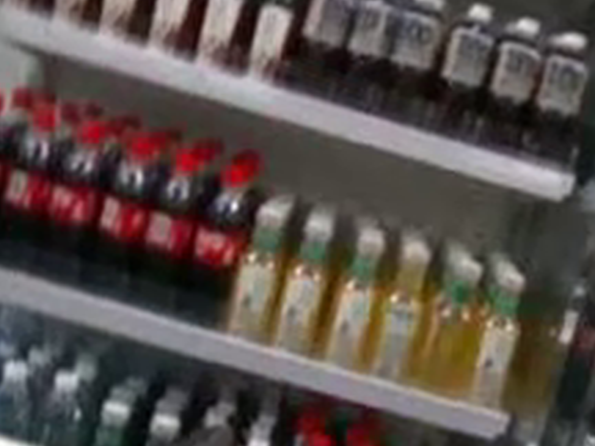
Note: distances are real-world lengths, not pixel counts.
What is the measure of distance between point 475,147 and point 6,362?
2.457 feet

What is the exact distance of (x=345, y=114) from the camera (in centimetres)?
128.7

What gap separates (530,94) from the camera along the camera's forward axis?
4.368ft

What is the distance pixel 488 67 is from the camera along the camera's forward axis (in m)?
1.33

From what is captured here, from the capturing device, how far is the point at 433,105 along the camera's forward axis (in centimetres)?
134.5

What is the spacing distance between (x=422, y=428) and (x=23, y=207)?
72.8 cm

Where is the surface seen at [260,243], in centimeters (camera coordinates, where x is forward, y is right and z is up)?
(132.8, -5.1, -3.0)

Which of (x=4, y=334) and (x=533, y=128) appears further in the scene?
(x=4, y=334)

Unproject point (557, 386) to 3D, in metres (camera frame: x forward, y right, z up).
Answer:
(1.203, 0.353, -0.221)

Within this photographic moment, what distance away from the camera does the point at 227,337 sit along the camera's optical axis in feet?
4.29

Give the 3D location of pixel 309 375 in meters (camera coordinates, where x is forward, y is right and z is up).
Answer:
(1.297, 0.020, -0.217)

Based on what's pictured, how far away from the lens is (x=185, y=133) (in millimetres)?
1622

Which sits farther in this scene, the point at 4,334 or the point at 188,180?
the point at 4,334

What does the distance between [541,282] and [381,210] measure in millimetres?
385

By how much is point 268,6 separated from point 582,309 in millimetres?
618

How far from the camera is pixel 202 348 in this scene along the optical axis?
1.30 metres

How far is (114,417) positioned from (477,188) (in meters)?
0.73

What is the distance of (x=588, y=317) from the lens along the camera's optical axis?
3.927ft

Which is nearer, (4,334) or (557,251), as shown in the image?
(557,251)

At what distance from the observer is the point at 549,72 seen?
1.32 metres

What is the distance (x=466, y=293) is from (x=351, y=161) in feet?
1.29
